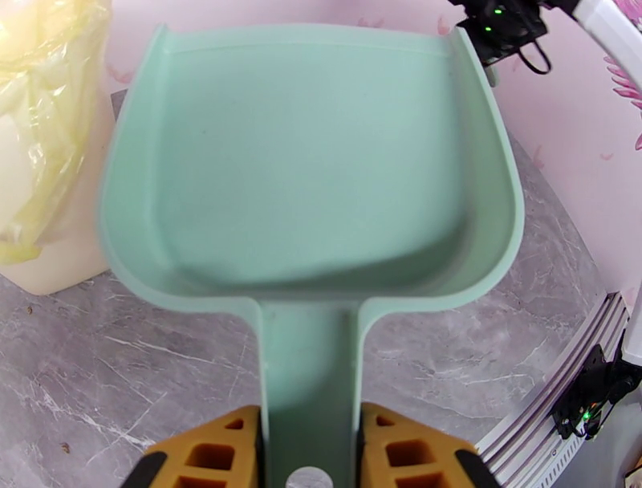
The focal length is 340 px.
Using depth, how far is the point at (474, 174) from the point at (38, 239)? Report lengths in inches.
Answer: 10 inches
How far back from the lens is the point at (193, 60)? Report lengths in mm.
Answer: 113 millimeters
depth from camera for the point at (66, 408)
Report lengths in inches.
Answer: 10 inches
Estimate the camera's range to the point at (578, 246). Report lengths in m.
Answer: 0.52 meters
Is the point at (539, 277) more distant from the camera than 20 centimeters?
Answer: Yes
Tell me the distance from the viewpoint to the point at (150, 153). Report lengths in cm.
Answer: 11 centimeters
